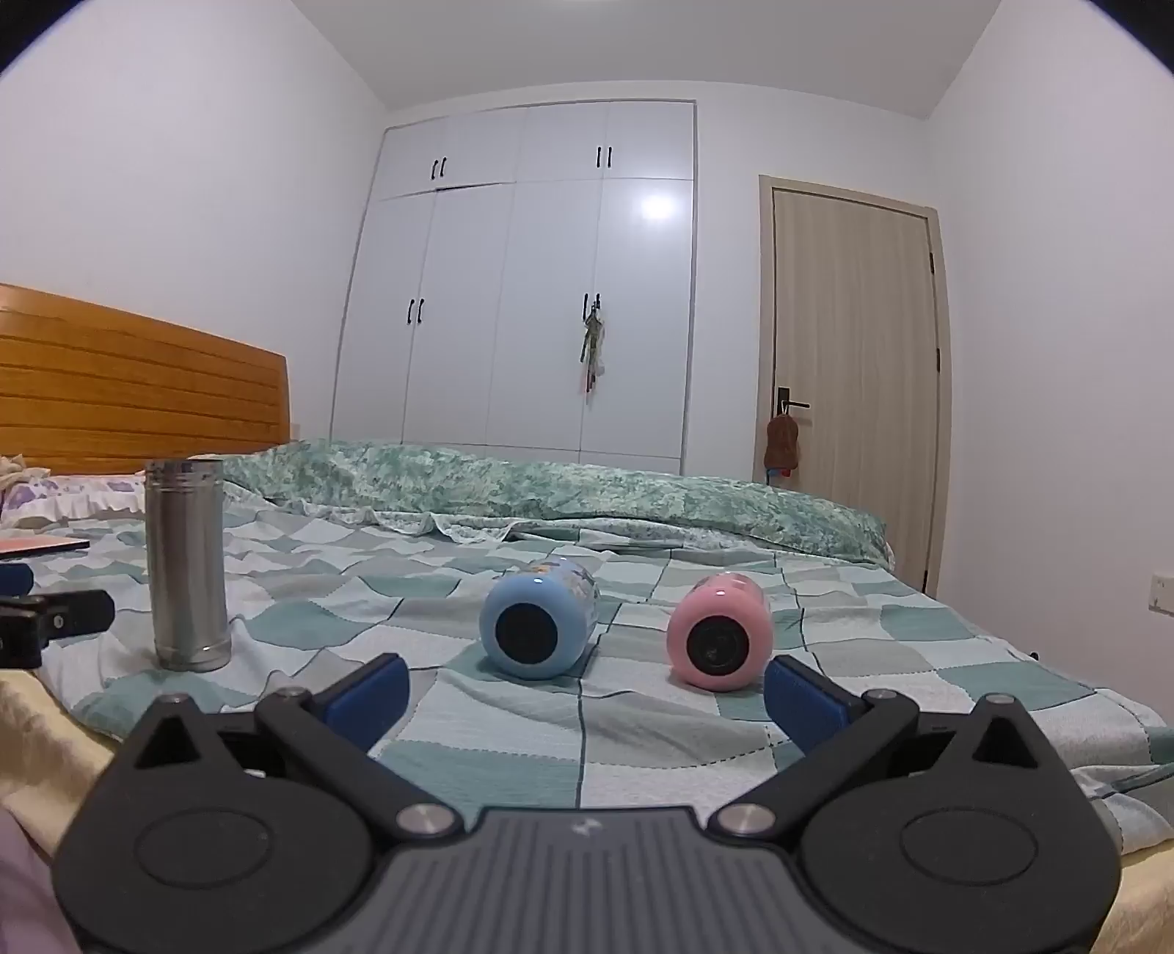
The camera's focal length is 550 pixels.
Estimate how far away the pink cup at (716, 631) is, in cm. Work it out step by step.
Physical size ≈ 8.0 cm
Edge pixels: (667, 631), (773, 631)
Size in pixels = 773 - 667 = 106 px
Distance = focal length × physical size / size in pixels = 550 × 8.0 / 106 = 41.5 cm
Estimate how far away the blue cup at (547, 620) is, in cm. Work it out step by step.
Physical size ≈ 8.0 cm
Edge pixels: (489, 594), (588, 638)
Size in pixels = √((588 - 489)² + (638 - 594)²) = 108 px
Distance = focal length × physical size / size in pixels = 550 × 8.0 / 108 = 40.7 cm
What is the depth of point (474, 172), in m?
2.37
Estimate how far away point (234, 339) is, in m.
1.80
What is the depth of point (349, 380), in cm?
255.1
